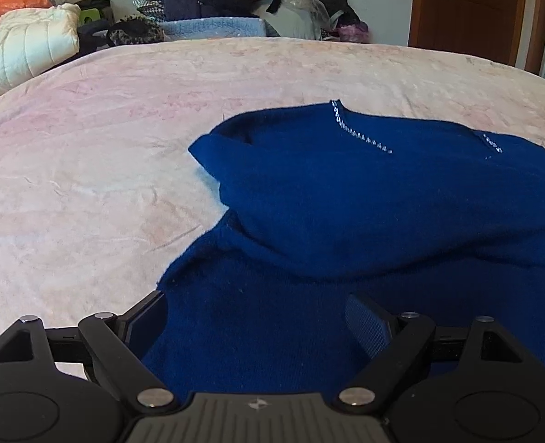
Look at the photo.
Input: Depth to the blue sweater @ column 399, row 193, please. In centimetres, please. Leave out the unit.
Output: 25.2
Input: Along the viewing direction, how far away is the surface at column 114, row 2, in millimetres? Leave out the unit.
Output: 2095
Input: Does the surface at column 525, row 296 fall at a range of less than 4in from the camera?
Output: No.
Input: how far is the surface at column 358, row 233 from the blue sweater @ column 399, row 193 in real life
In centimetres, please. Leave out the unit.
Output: 5.9
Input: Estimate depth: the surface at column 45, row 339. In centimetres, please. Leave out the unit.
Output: 7.5
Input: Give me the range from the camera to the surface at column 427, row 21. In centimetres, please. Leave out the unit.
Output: 191.7
